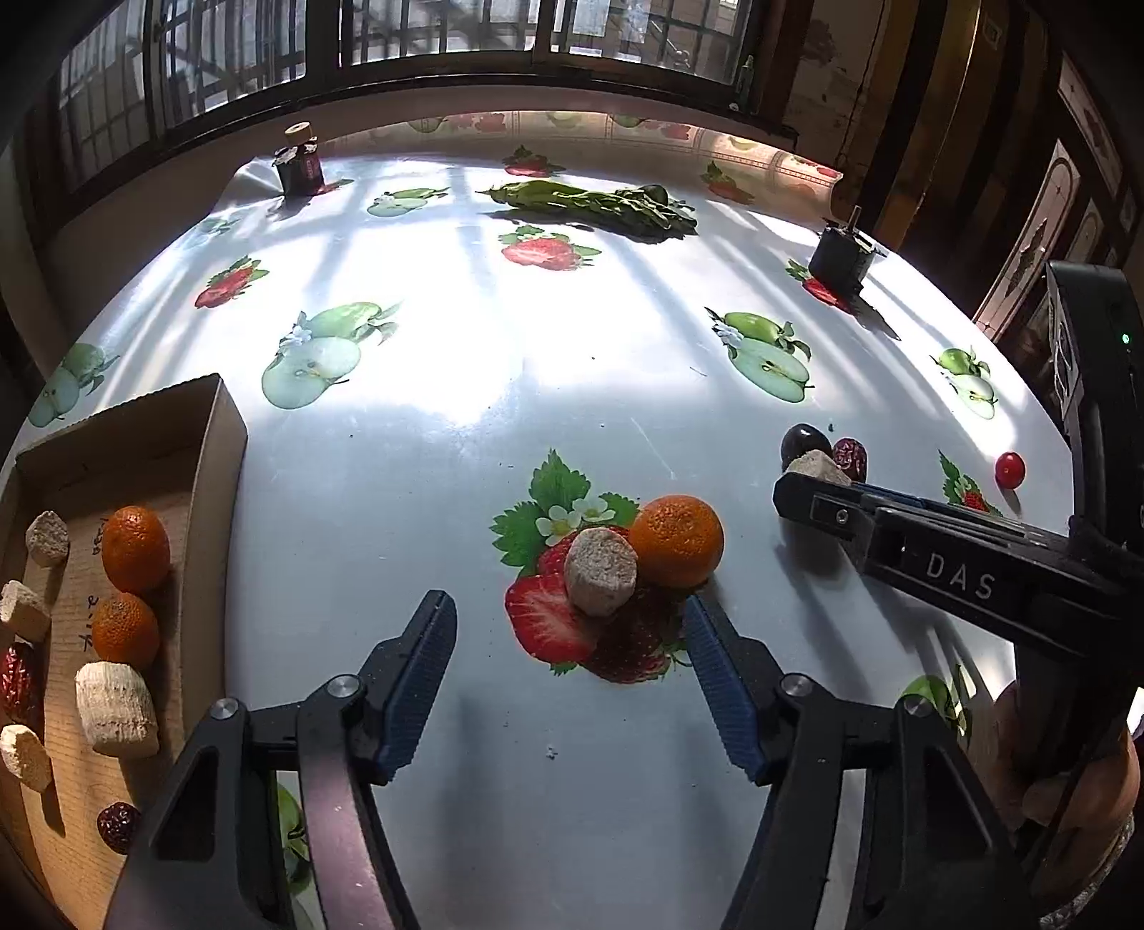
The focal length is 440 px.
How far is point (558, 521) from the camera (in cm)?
16.4
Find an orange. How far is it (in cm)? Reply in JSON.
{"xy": [676, 541], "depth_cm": 13.8}
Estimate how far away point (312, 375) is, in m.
0.20
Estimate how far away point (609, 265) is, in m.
0.29
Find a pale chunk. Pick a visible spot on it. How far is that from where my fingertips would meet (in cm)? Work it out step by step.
Where the fingertips would meet: at (569, 596), depth ≈ 13.1 cm
Pale chunk: at (601, 580), depth ≈ 12.8 cm
Ahead = object depth - fingertip depth = 12.8 - 13.1 = -0.3 cm
Right of the fingertips ≈ 1.0 cm
Down from the fingertips ≈ -0.5 cm
Total distance = √(ahead² + right² + down²) = √((-0.3)² + 1.0² + (-0.5)²) = 1.2 cm
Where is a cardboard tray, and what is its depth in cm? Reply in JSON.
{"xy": [215, 444], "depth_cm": 13.2}
